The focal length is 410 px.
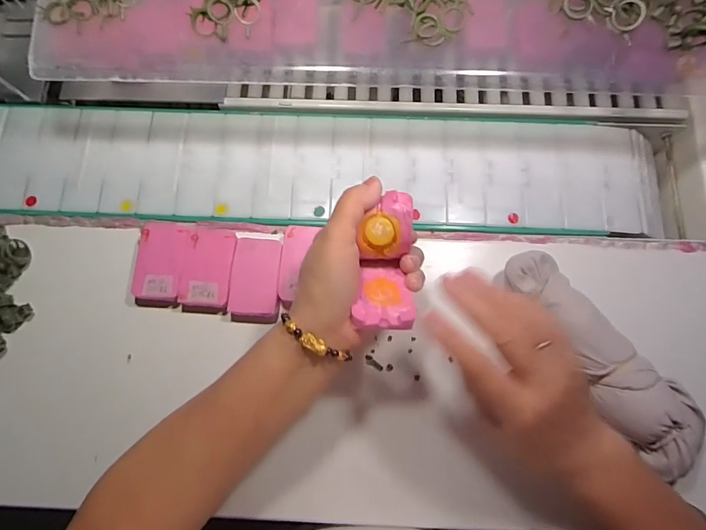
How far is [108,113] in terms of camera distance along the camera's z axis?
43.6cm

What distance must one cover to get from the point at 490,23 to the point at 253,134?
0.27 meters

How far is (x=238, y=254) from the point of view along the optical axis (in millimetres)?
386

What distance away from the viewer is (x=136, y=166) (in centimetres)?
41.4

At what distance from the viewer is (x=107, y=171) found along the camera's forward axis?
41.5 centimetres

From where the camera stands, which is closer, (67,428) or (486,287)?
(486,287)

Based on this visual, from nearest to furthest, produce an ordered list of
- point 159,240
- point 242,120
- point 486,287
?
point 486,287, point 159,240, point 242,120

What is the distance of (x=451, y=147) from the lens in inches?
16.53

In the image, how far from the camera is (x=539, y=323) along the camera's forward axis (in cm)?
26.8

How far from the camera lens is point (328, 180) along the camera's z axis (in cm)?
41.4

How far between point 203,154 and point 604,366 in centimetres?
41.0

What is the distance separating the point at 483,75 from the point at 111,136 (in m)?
0.40

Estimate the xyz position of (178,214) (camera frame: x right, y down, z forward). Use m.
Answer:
(-0.171, -0.049, 0.405)

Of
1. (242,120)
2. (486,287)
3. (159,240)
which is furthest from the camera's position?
(242,120)

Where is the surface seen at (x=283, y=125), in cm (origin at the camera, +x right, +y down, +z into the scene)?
(-7.1, -14.3, 42.7)

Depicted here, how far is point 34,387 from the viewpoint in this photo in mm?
399

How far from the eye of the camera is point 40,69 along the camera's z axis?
34.9cm

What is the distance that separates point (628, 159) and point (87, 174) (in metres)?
0.55

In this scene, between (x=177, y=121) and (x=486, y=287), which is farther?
(x=177, y=121)

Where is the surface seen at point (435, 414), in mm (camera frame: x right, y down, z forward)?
(73, 133, 369)

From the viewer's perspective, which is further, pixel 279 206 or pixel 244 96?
pixel 244 96

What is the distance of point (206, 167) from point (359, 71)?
0.20m

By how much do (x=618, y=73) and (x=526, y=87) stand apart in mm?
90
